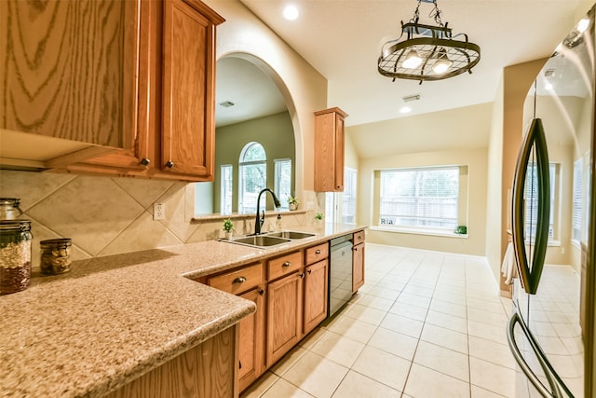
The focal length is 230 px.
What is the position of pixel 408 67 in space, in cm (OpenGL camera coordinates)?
(93, 110, -196)

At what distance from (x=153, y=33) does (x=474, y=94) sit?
4.85 meters

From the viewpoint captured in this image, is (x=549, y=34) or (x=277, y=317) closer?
(x=277, y=317)

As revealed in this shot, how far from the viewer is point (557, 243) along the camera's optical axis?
2.84 feet

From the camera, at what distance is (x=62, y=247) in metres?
1.06

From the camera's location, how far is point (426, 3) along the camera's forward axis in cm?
219

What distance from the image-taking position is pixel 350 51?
2.98 m

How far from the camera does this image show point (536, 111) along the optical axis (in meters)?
1.09

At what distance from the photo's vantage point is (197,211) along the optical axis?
647 cm

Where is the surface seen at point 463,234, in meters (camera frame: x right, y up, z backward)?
(3.85, -0.82, -5.45)

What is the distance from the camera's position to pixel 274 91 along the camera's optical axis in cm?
416

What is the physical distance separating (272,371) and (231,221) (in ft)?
4.00

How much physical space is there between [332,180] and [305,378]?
2241 millimetres

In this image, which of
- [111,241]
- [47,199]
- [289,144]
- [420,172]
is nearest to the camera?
[47,199]

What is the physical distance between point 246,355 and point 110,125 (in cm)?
146

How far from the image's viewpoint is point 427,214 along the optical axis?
237 inches

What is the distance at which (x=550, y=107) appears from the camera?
0.95 metres

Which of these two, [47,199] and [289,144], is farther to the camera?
[289,144]

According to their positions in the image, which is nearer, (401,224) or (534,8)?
(534,8)

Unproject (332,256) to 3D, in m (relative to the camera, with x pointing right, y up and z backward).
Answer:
(0.35, -0.59, -2.37)

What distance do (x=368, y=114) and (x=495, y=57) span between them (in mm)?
2368

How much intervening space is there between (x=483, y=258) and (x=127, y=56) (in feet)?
21.8

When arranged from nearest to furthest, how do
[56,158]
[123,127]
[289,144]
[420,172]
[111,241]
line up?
1. [123,127]
2. [56,158]
3. [111,241]
4. [289,144]
5. [420,172]
